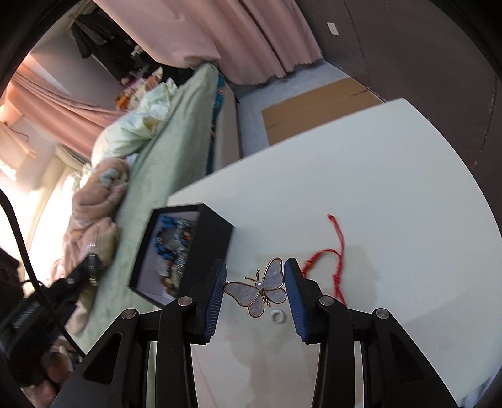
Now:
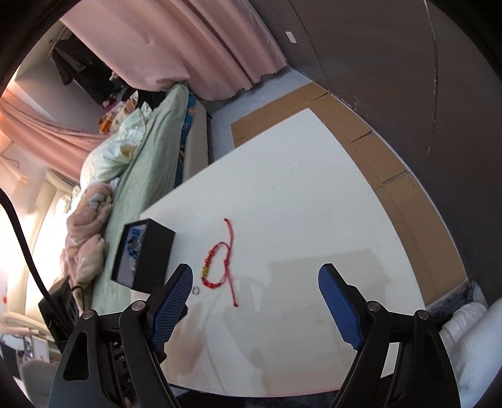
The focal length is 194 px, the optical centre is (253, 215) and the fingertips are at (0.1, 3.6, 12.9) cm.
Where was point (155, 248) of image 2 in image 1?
[206, 248]
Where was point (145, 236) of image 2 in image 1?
[198, 227]
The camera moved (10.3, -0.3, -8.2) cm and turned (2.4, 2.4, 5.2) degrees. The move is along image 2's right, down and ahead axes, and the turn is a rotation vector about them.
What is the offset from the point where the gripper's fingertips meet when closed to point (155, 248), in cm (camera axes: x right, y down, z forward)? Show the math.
Same point in image 1: (206, 248)
Lens distortion: too large to triangulate
Estimated depth ≈ 27.1 cm
Right of the camera ≈ -15.3 cm
Down from the camera ≈ 5.0 cm
Offset = (right, down, depth) - fingertips = (-15.3, 5.0, 27.1) - (0.1, 3.6, 12.9) = (-15.4, 1.4, 14.2) cm
Would closing now pinch that exact spot? no
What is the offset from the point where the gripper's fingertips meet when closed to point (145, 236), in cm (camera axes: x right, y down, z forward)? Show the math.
Same point in image 1: (198, 227)
Lens distortion: too large to triangulate
Estimated depth ≈ 26.0 cm
Right of the camera ≈ -16.4 cm
Down from the camera ≈ 3.1 cm
Offset = (right, down, depth) - fingertips = (-16.4, 3.1, 26.0) - (0.1, 3.6, 12.9) = (-16.5, -0.5, 13.1) cm
Would closing now pinch that exact spot? no
